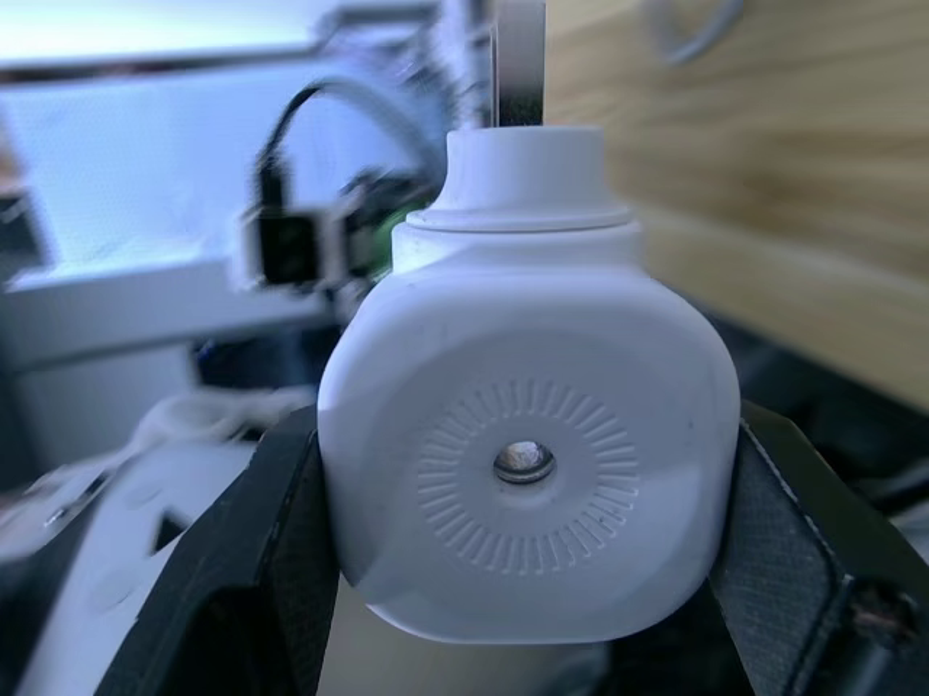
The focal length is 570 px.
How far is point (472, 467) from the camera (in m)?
0.077
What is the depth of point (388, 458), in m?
0.075
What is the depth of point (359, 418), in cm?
7.3
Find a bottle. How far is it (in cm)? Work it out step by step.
Position in the image: (530, 405)
Edge pixels: (529, 128), (529, 643)
Apparent span = 643 - 128 = 515 px
True span ≈ 7.2 cm
Depth = focal length · true span / apparent span = 570 · 7.2 / 515 = 8.0 cm
